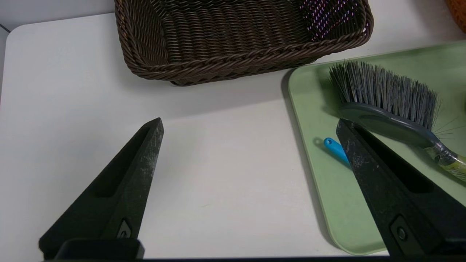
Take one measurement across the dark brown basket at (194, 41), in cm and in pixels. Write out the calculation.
Real span ~ 28.3 cm
Edge pixels: (120, 42), (364, 42)
Span in pixels = 364 - 120 = 244 px
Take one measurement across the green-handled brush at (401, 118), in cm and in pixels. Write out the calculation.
Real span ~ 8.3 cm
Edge pixels: (391, 138), (420, 83)
Span in pixels = sqrt((420 - 391)**2 + (138 - 83)**2) = 62 px
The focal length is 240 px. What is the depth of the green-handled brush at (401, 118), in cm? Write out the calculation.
Distance from the camera = focal length * real span / span in pixels = 240 * 8.3 / 62 = 32.1 cm
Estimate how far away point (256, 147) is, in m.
0.335
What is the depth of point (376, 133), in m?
0.339
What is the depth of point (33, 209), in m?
0.307
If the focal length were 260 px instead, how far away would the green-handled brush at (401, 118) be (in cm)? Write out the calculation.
Distance from the camera = focal length * real span / span in pixels = 260 * 8.3 / 62 = 34.8 cm
